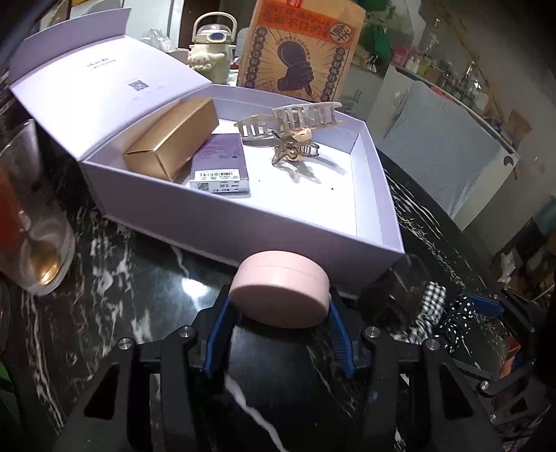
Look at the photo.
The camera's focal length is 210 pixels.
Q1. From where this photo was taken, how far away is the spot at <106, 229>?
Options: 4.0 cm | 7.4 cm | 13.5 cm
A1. 13.5 cm

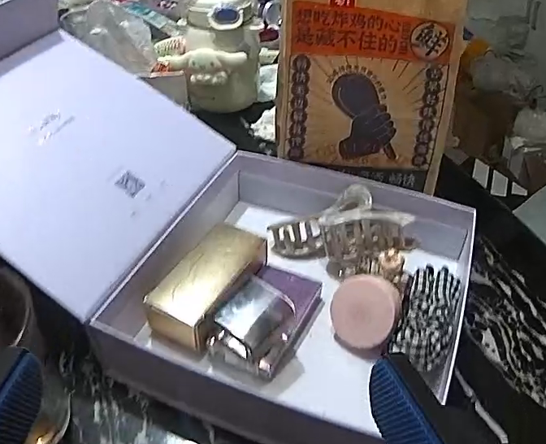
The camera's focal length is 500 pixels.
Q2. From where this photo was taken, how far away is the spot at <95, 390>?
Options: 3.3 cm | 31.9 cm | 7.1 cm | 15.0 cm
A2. 31.9 cm

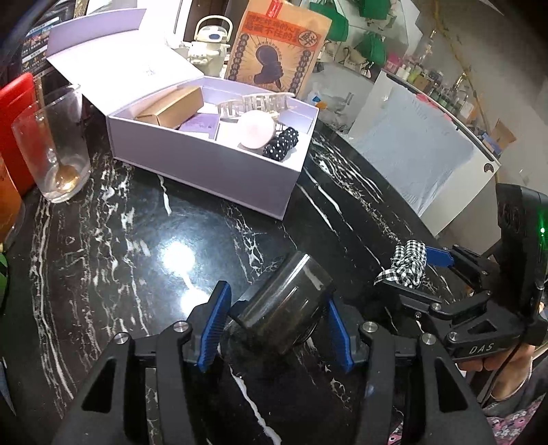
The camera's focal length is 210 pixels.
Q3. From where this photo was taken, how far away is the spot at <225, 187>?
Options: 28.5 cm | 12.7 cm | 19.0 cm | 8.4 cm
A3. 19.0 cm

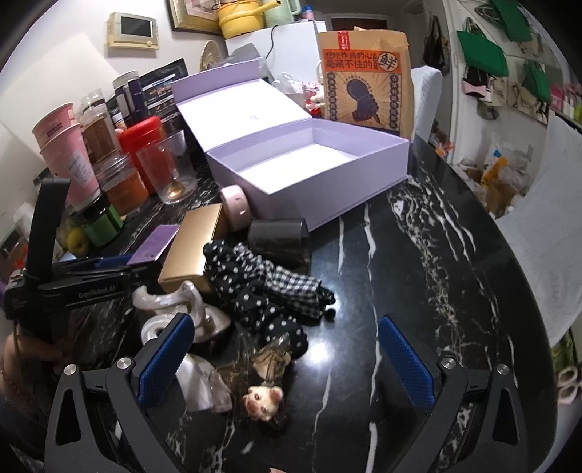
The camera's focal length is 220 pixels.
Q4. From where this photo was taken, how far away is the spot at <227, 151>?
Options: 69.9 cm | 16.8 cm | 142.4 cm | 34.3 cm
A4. 34.3 cm

